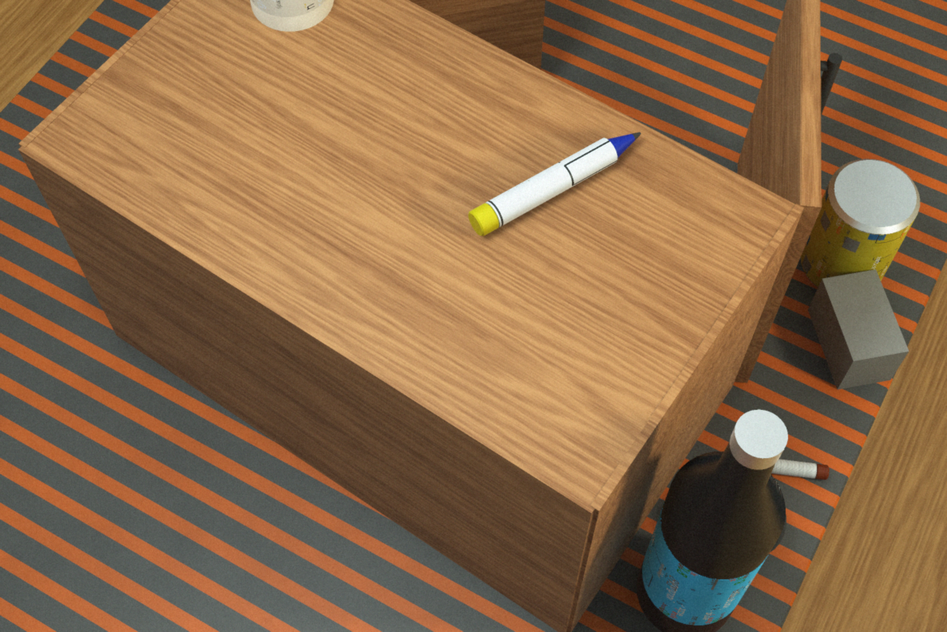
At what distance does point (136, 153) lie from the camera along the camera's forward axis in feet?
2.817

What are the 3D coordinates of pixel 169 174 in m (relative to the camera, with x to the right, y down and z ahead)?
(-0.204, -0.095, 0.850)

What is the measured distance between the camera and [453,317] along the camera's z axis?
31.35 inches

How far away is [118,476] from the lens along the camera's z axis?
103.2cm

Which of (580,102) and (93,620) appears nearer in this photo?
(580,102)

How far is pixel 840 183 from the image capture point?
1036mm

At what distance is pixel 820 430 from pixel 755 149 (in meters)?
0.242

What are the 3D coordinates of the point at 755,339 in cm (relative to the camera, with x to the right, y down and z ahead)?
(22.2, 1.8, 100.1)

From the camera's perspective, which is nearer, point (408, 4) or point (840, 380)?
point (408, 4)

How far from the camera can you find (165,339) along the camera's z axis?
3.304ft

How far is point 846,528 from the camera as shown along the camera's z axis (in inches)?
69.63

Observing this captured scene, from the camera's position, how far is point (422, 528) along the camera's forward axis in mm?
976

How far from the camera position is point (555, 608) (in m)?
0.926

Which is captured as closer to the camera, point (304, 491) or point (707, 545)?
point (707, 545)

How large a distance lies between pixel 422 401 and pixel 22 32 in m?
1.716

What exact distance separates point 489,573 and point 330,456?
0.151 metres

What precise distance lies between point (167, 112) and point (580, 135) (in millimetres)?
284
